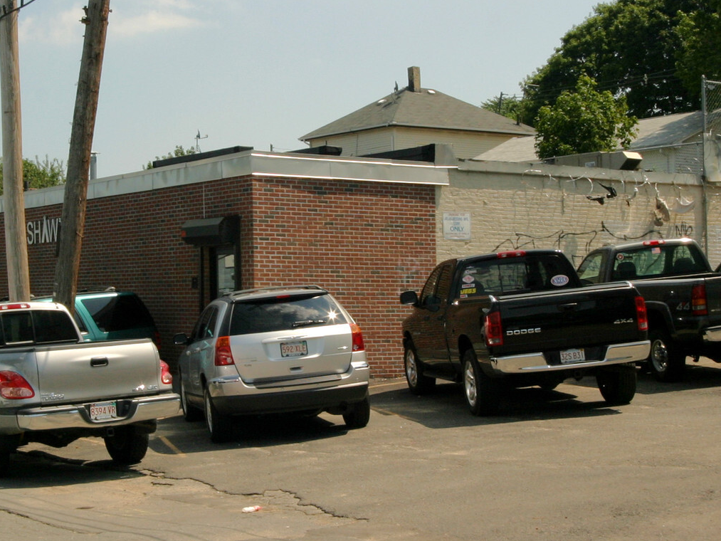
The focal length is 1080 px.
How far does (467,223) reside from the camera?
62.1 feet

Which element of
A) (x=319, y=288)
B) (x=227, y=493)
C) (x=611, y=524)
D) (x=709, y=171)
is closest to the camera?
(x=611, y=524)

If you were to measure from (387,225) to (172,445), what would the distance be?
263 inches

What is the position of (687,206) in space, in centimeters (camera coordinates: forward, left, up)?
(2216, -656, 128)

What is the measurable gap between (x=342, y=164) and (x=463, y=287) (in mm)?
4625

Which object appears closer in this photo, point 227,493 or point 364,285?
point 227,493

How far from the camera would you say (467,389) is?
1314 cm

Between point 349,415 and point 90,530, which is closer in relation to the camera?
point 90,530

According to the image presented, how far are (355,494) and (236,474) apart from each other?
70.7 inches

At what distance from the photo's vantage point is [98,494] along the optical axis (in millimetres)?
9813

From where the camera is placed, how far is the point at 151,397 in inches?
418

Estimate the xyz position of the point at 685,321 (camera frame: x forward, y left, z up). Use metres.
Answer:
(14.01, -4.13, -0.65)

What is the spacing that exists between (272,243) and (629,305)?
20.9ft

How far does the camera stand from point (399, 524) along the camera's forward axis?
310 inches

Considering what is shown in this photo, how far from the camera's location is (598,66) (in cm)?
6043

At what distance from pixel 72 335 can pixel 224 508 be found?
12.4 feet

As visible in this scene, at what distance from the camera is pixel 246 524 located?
8182mm

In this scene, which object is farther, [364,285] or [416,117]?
[416,117]

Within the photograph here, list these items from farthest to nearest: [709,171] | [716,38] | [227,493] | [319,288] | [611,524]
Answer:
[716,38] > [709,171] > [319,288] > [227,493] > [611,524]

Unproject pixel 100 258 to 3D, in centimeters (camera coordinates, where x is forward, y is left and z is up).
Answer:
(2060, 500, 24)

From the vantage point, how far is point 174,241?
734 inches

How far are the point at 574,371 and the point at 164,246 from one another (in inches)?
351

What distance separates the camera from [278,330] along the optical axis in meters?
12.0
